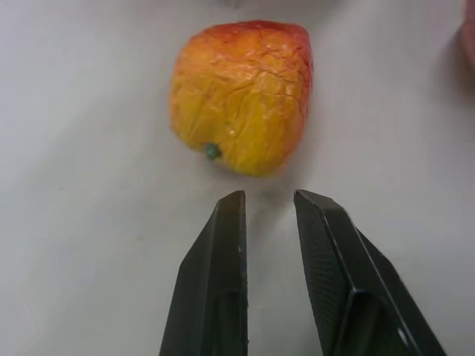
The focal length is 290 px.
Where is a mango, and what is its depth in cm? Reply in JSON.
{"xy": [240, 96], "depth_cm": 9.3}
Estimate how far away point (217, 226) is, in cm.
7.3
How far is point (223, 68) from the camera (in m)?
0.09
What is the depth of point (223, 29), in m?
0.10
